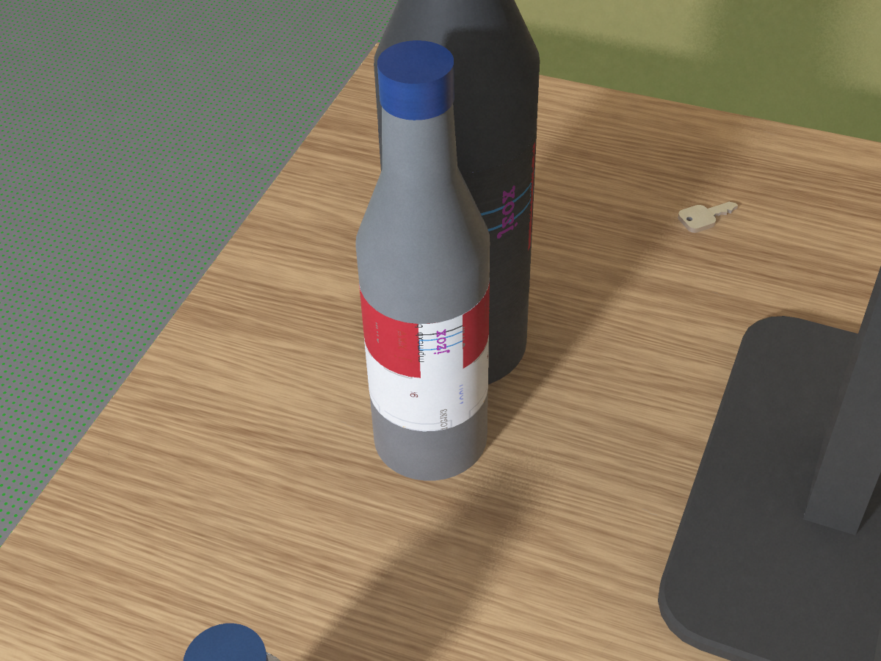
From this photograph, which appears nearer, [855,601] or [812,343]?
[855,601]

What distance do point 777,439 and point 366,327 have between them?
22.3cm

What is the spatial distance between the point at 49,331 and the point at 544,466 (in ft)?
4.10

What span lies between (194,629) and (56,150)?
5.239 ft

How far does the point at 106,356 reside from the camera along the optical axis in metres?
1.68

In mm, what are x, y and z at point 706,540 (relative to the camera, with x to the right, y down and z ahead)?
(127, 100, 576)

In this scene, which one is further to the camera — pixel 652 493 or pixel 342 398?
pixel 342 398

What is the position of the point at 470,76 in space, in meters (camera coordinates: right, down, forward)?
(0.013, -0.110, 0.520)

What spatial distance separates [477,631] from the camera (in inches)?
21.89

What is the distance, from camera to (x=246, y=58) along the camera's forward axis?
7.155 ft

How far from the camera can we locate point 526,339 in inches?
26.49

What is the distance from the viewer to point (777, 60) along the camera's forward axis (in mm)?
1013

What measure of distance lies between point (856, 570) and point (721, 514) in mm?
66

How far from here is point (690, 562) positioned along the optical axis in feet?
1.86

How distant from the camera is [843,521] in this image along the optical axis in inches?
22.55

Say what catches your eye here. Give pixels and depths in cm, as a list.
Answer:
- key (703,216): 74.9 cm

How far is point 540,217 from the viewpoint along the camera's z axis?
29.81 inches

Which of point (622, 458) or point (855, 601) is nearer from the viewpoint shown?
point (855, 601)
